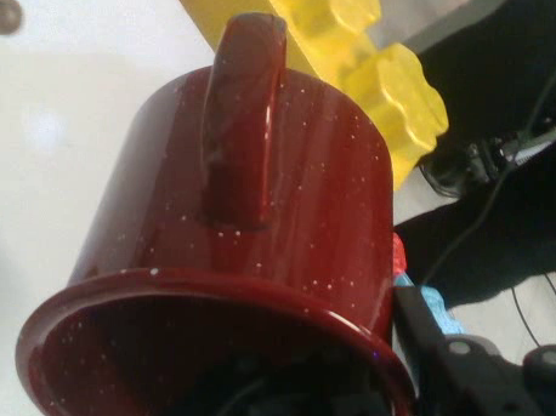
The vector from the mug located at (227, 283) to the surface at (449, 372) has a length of 4.2 cm.
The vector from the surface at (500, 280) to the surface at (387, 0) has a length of 147.5 cm.
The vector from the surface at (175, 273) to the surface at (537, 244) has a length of 90.2 cm.
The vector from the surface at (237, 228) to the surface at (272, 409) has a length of 3.4 cm.
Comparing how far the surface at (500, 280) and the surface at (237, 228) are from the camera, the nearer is the surface at (237, 228).
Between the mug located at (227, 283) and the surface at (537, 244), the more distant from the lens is the surface at (537, 244).
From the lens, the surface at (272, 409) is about 13.3 cm away.
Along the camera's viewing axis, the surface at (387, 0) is 229.5 cm out.
